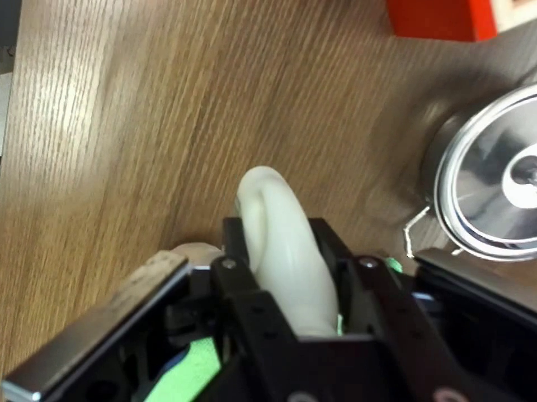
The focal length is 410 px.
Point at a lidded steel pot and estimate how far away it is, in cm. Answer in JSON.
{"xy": [495, 189], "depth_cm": 22.1}
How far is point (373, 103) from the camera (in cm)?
23.9
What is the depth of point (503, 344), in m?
0.102
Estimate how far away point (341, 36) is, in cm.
22.7
